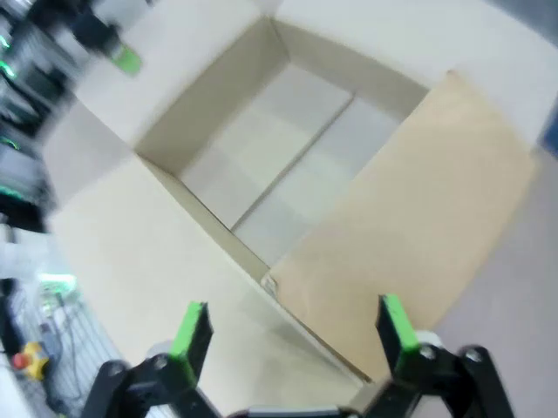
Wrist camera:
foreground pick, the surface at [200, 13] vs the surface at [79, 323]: the surface at [200, 13]
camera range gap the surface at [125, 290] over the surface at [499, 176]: 0.052 m
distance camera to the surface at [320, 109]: 0.393 m
